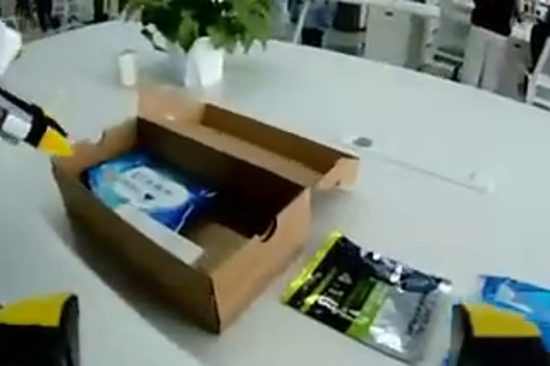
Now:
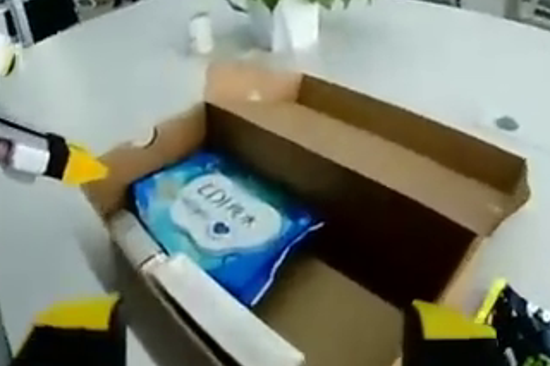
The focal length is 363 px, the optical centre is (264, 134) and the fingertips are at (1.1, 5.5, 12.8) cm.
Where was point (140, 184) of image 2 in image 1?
[91, 171]
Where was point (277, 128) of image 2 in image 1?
[187, 133]
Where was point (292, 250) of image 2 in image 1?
[196, 207]
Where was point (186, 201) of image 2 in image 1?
[124, 182]
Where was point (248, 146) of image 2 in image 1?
[165, 149]
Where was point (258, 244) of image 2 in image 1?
[174, 206]
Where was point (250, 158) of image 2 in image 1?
[166, 156]
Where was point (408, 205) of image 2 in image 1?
[269, 175]
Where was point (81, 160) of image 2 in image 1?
[54, 136]
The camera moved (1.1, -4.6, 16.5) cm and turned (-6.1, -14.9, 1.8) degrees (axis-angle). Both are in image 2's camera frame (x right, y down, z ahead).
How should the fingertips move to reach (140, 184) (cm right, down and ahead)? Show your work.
In image 1: (91, 171)
Lens distortion: too large to triangulate
Depth by eye ≈ 33.4 cm
Right of the camera ≈ -12.0 cm
Down from the camera ≈ 4.8 cm
From the fingertips = (right, down, depth) − fingertips = (-12.0, 4.8, 33.4) − (1.1, 5.5, 12.8) = (-13.1, -0.7, 20.6) cm
Would closing now pinch that exact spot? no
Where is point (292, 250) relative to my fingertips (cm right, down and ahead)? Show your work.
In image 1: (196, 207)
Lens distortion: small
Without the rotation = (196, 207) rotated by (6.1, 14.9, -1.8) degrees = (293, 167)
Shift in y = 167 − 250 = -83 px
Pixels from centre = 167 − 134 = 33 px
Depth = (focal length × move down − pixels from centre × move ahead) ÷ shift = (363 × (-4.6) − 33 × 16.5) ÷ (-83) = (-1669.8 − 544.5) ÷ (-83) = -2214.3 ÷ (-83) = 26.7 cm
Right of the camera ≈ 2.1 cm
Down from the camera ≈ 8.8 cm
From the fingertips = (right, down, depth) − fingertips = (2.1, 8.8, 26.7) − (1.1, 5.5, 12.8) = (1.0, 3.3, 13.9) cm
Would closing now pinch that exact spot? no
